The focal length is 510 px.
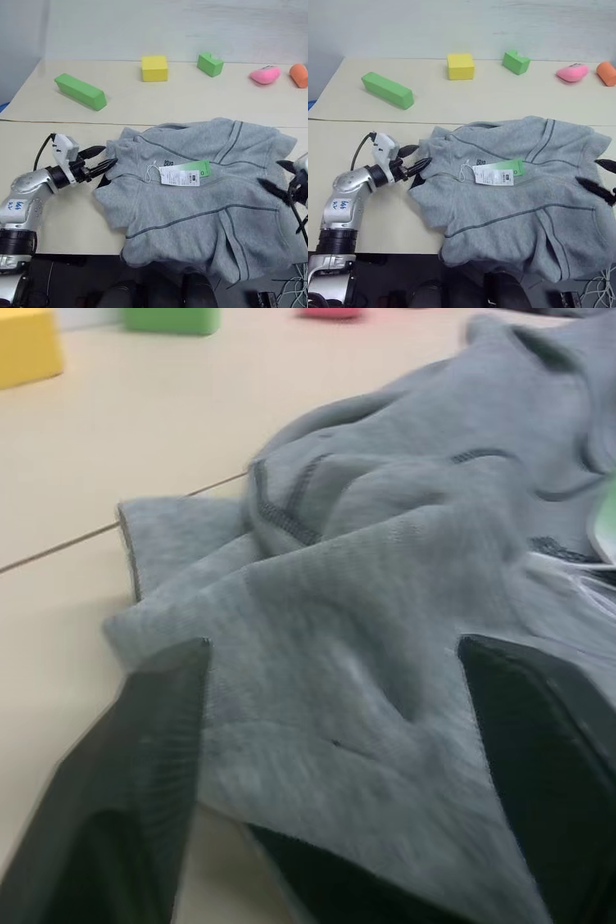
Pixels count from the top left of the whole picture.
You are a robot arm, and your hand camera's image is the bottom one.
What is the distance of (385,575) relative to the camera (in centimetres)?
11.2

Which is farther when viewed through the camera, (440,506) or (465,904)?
(440,506)

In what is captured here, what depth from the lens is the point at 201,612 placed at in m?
0.117

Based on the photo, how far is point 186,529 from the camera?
6.29 inches

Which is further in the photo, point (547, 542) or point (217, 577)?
point (547, 542)

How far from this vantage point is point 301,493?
150 mm

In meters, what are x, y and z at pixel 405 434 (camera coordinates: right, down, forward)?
(0.033, -0.063, 0.177)

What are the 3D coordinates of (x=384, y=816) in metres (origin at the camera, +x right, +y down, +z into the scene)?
(0.014, 0.037, 0.094)

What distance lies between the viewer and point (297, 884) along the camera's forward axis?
98mm

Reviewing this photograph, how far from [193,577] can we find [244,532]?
0.113ft

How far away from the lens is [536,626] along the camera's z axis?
0.149 m

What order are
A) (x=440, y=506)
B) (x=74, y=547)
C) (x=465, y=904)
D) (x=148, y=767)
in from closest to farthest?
1. (x=148, y=767)
2. (x=465, y=904)
3. (x=440, y=506)
4. (x=74, y=547)

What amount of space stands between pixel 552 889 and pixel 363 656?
2.14 inches

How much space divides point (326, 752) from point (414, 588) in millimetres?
41

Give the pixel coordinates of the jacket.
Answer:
[384, 566]

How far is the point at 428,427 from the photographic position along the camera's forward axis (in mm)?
180

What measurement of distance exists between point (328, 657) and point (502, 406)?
0.148m

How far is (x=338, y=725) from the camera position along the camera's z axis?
10.6cm
